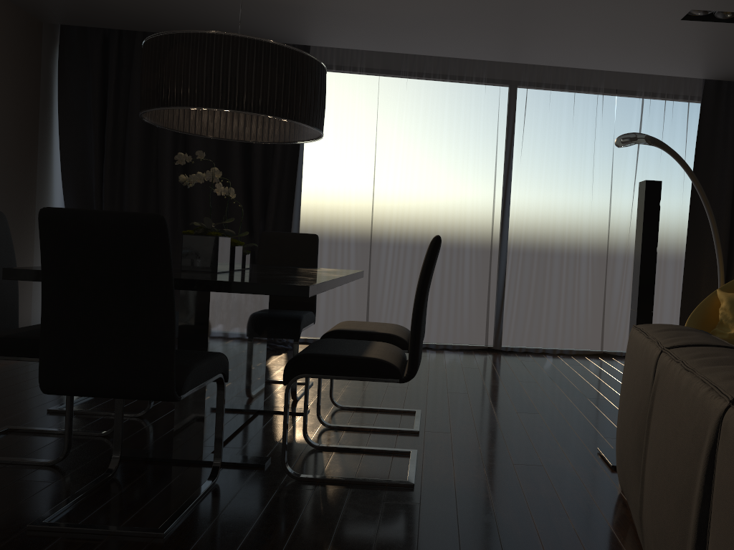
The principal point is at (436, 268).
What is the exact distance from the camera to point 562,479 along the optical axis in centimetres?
258

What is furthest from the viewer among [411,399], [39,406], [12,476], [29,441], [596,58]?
[596,58]

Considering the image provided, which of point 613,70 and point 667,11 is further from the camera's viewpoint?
point 613,70

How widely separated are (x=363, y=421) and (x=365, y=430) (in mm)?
166

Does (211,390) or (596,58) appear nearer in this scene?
(211,390)

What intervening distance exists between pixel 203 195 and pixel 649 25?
3.71 metres

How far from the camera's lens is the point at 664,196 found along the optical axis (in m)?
5.90

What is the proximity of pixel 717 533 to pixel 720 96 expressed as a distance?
532cm

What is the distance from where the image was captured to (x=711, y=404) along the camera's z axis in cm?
126

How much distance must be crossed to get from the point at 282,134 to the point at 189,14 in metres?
2.17

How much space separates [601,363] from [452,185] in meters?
2.06

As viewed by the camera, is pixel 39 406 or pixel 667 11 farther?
pixel 667 11

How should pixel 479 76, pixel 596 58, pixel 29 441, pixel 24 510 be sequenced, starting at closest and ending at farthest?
pixel 24 510, pixel 29 441, pixel 596 58, pixel 479 76

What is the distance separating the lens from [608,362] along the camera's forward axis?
5.63 meters

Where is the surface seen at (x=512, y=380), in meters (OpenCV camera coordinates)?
(0.55, 0.81, 4.54)

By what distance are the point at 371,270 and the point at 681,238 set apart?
2932mm

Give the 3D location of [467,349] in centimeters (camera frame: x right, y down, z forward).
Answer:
(29, 74, 577)

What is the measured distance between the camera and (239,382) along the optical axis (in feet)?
9.62

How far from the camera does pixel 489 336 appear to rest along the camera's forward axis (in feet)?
19.0

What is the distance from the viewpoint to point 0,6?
4.39 metres

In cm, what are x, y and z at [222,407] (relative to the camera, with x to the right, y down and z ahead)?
(-80, 52, 237)

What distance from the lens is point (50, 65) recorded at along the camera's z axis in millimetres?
5073

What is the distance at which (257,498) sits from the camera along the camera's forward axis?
2.21m
